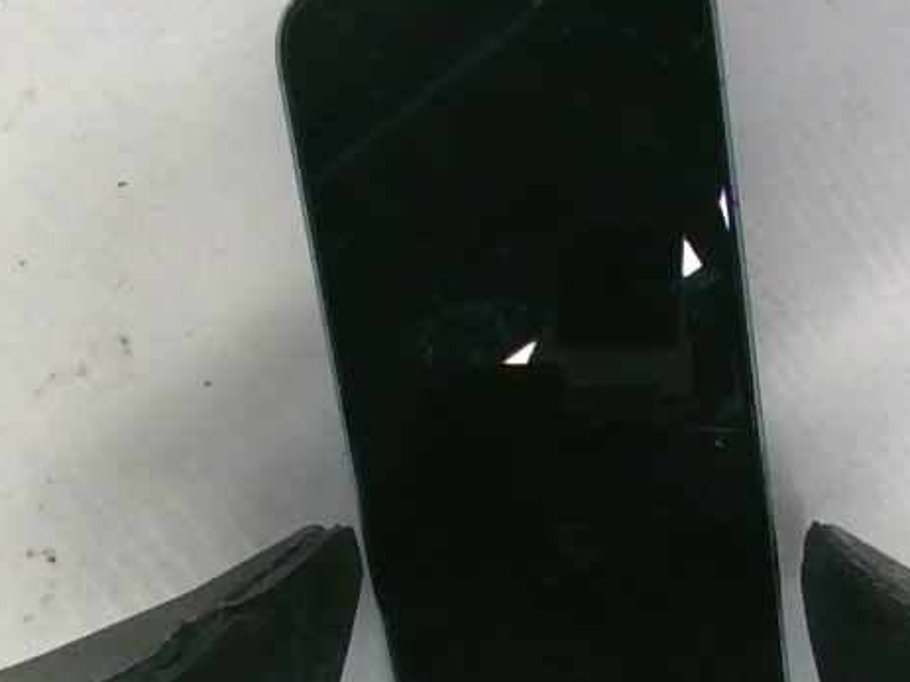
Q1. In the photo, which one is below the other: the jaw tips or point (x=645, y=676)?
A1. Point (x=645, y=676).

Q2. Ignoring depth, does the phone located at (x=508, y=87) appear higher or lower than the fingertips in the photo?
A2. Higher.

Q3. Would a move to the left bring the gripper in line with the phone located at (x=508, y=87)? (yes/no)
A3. Yes.

